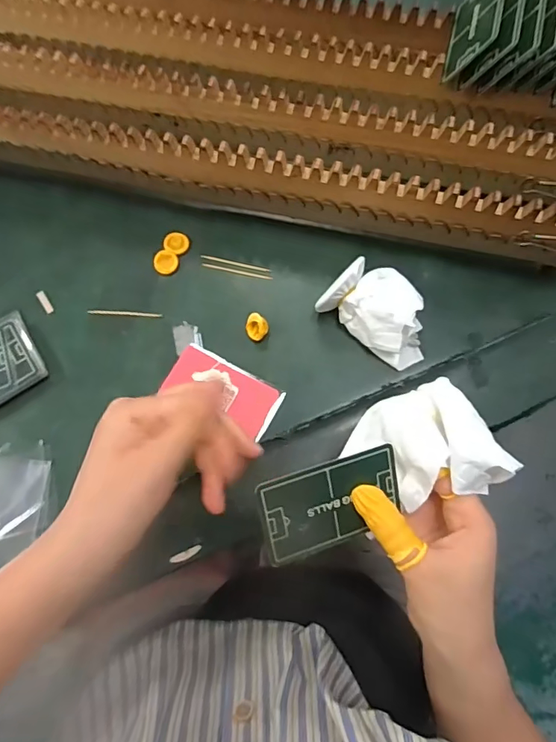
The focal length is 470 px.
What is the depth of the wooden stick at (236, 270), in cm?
40.7
